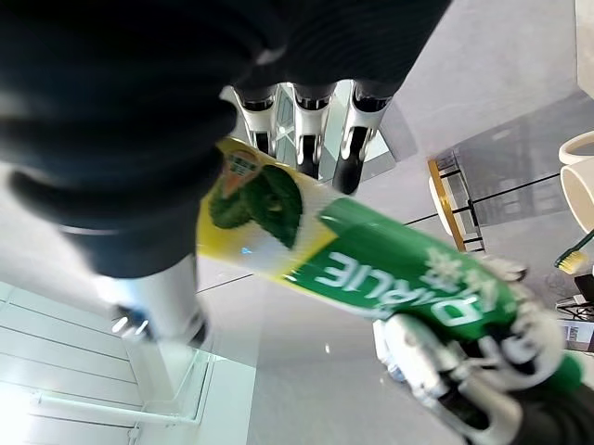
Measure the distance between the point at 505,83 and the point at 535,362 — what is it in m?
0.497

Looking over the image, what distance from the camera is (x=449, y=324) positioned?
17.0cm

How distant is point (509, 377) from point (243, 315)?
1304mm

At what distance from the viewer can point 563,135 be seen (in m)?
0.547

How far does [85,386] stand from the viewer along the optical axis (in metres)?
2.089

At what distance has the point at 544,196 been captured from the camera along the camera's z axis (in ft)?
2.204

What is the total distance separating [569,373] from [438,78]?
472mm

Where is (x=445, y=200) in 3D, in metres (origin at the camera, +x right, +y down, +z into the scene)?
(0.311, -0.068, 0.565)

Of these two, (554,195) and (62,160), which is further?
(554,195)

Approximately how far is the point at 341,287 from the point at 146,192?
0.104m

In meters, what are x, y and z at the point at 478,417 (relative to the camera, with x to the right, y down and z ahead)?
(0.120, 0.112, 0.180)

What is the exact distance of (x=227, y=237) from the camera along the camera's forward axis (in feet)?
0.406

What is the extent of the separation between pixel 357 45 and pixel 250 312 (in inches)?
53.46

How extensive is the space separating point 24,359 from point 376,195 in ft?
7.799

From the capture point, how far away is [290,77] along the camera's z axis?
0.093 m

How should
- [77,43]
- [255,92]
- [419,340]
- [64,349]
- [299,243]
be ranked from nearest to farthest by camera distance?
[77,43] < [255,92] < [299,243] < [419,340] < [64,349]

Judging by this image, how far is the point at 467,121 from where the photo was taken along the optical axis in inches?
21.64

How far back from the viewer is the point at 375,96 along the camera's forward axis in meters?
0.109

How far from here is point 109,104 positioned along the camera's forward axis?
0.173 ft

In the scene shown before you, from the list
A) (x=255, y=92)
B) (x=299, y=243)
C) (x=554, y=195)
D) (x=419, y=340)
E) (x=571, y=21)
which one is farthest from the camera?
(x=554, y=195)

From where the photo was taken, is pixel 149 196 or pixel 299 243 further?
pixel 299 243

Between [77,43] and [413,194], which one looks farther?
[413,194]

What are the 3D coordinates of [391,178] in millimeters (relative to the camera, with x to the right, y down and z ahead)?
(253, -135, 687)
